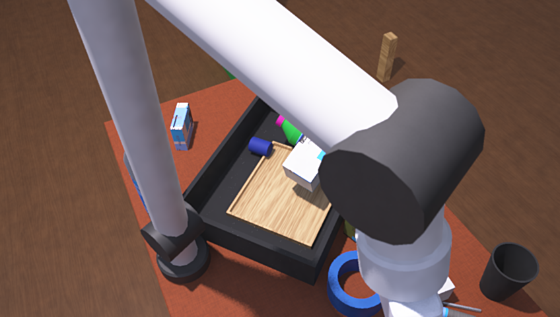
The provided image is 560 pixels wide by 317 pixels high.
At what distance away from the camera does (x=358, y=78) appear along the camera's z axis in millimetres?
278

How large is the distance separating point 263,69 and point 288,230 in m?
0.647

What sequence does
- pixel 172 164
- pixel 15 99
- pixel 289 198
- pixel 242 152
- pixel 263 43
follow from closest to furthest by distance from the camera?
1. pixel 263 43
2. pixel 172 164
3. pixel 289 198
4. pixel 242 152
5. pixel 15 99

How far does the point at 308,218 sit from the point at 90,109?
5.551 ft

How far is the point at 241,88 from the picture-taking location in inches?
47.14

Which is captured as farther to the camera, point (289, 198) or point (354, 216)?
point (289, 198)

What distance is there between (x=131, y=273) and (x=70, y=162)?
67.6cm

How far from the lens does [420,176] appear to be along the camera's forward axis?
24.5 centimetres

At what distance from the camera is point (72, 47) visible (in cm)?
257.2

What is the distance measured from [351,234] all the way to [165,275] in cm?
36.4

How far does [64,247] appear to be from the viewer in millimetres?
1706

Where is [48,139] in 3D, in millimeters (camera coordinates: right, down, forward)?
(-1095, -89, 2087)

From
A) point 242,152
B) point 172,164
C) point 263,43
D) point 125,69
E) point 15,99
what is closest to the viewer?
point 263,43

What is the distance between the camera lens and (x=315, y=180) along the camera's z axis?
87.7cm

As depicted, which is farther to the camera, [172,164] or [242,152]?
[242,152]

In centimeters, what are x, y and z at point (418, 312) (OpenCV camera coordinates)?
(10.3, 11.5, 32.9)

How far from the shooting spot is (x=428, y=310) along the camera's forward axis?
1.078 ft

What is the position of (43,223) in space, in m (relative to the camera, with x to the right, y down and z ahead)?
(-0.952, 0.262, 1.780)

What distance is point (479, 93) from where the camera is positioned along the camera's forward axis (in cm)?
221.7

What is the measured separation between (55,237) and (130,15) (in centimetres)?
157.6

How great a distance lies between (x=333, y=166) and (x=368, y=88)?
0.174 feet

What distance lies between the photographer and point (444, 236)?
32.4cm
